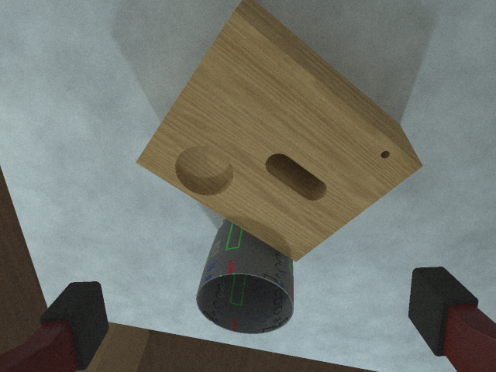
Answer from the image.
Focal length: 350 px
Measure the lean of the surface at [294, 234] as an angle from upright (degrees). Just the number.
90

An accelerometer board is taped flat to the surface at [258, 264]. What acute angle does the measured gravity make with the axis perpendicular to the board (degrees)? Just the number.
90

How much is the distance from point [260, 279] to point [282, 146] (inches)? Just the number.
7.8

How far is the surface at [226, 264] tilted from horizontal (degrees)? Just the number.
90

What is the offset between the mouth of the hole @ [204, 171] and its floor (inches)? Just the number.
0.4

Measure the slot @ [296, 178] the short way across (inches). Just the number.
0.8

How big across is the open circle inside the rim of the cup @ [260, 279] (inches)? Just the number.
3.5

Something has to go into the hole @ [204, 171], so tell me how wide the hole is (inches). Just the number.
1.9

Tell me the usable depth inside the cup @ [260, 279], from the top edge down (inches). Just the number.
3.9

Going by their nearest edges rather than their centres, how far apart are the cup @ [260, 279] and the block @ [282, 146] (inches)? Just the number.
0.2

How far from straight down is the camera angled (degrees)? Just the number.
36

